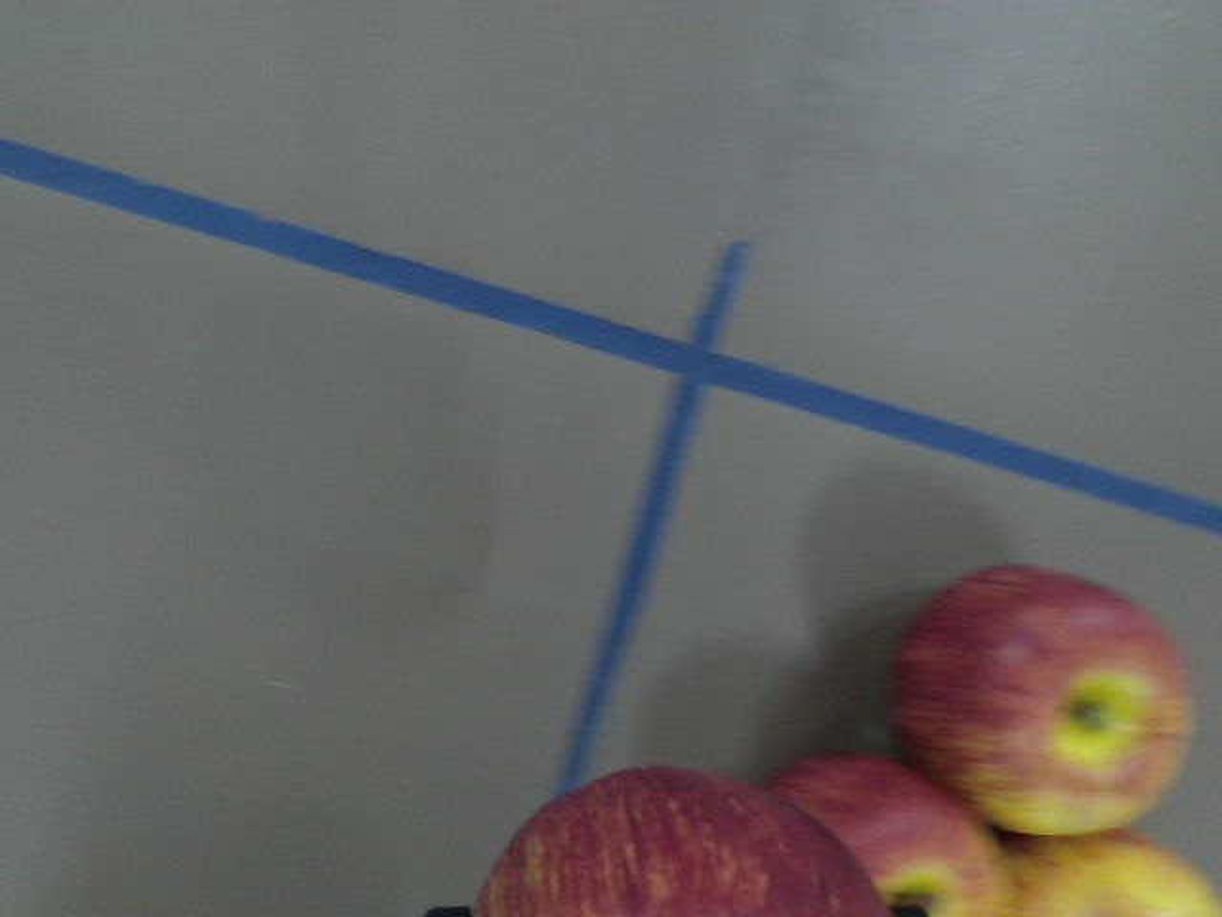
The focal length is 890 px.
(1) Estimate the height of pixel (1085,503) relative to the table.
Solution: Its height is 0.0 cm.
